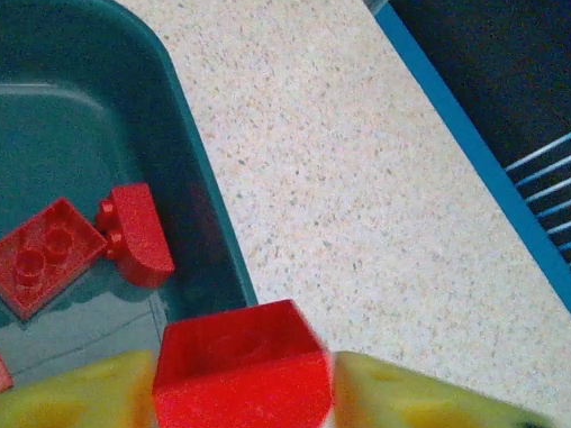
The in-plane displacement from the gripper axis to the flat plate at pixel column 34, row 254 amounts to 9 centimetres left and 3 centimetres down.
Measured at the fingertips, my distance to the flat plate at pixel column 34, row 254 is 14 centimetres.
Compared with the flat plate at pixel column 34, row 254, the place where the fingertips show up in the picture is lower.
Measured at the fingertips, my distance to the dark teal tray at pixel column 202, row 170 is 12 centimetres.
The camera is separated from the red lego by 8 centimetres.
